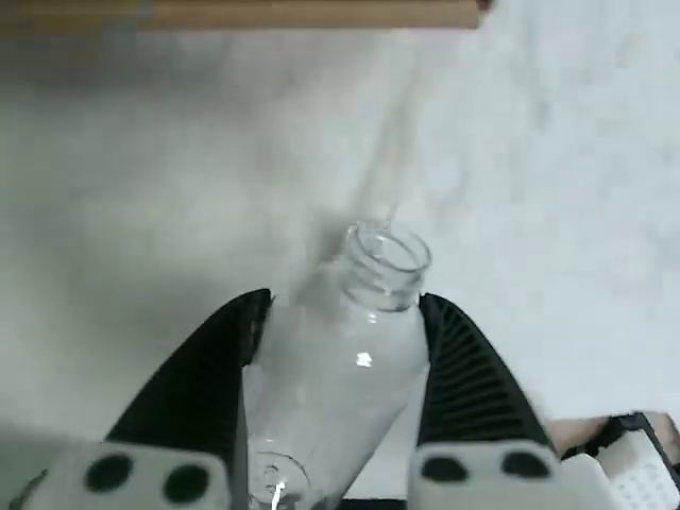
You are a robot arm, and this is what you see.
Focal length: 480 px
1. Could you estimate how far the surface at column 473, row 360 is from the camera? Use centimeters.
10.7cm.
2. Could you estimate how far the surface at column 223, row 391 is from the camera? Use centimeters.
9.6cm.
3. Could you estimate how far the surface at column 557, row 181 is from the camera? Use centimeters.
17.2cm.
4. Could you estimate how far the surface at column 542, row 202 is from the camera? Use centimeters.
17.6cm.
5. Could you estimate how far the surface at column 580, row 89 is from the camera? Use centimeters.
15.5cm.
